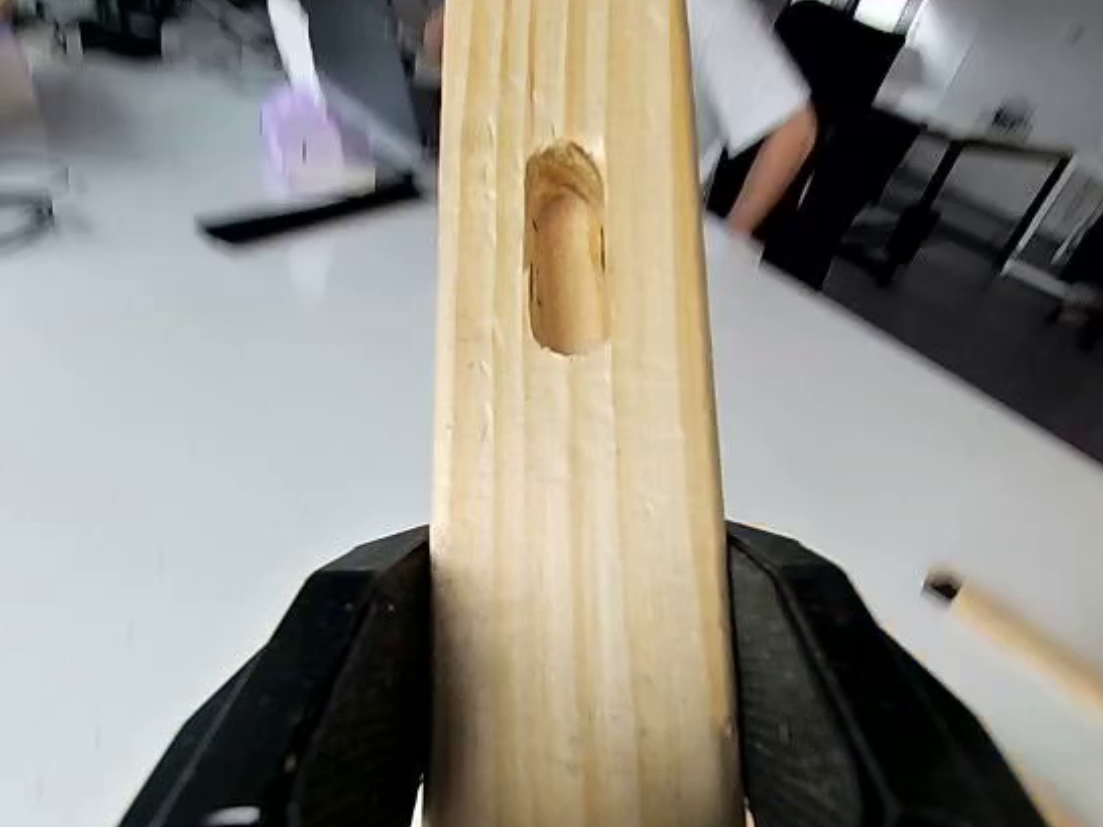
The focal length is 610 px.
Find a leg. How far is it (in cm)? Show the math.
Position in the image: (575, 479)
Edges: (434, 457), (716, 457)
Size in the image = 716 − 434 = 282 px
True size ≈ 4.0 cm
Distance from the camera = focal length × true size / size in the image = 610 × 4.0 / 282 = 8.7 cm
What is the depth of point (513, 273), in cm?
9.3
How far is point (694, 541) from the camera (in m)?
0.082
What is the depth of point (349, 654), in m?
0.062
